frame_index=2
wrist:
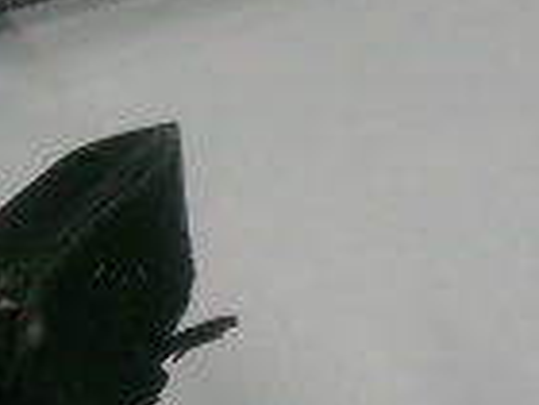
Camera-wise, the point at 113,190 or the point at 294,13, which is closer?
The point at 113,190.
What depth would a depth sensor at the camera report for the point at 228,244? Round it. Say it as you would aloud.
Thirty centimetres.
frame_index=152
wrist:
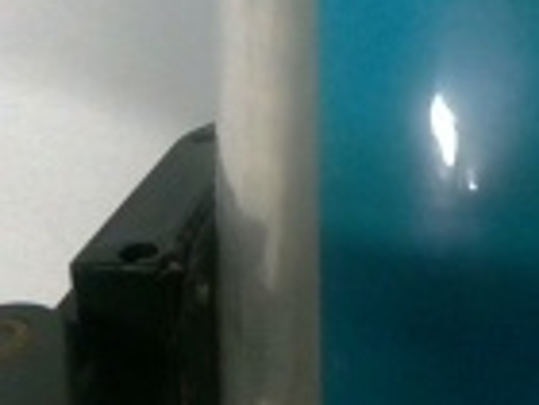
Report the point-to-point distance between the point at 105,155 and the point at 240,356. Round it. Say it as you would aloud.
Five centimetres.
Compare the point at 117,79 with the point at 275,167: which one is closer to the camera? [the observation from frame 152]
The point at 275,167.
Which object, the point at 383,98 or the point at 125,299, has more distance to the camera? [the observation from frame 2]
The point at 383,98.
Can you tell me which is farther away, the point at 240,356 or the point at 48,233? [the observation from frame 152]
The point at 48,233.
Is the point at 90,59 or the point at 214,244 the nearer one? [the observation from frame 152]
The point at 214,244.
